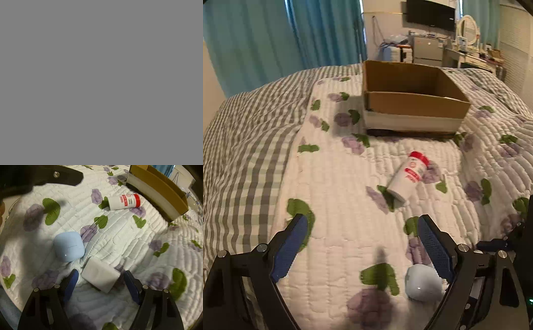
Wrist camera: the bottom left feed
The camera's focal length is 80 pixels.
Input: Along the viewing direction, how far away is point x=146, y=193 (cm)?
Output: 17.1 cm
Input: please estimate depth for the white block @ x=100, y=274
Report lengths in cm.
Output: 11.1 cm
Input: What is the distance between point x=71, y=231 and the white block @ x=100, y=274, measured point to point (cm)?
Output: 9.0 cm
Input: What's the extra depth of point x=106, y=205 beyond point x=112, y=221 (cm)?
Output: 3.2 cm
Input: Tell me if point x=52, y=199 is farther away than point x=71, y=231. Answer yes or no.
Output: No
Input: Along the camera's viewing axis, how much farther is point x=57, y=245 than point x=111, y=308 (cm)?
Output: 2.4 cm
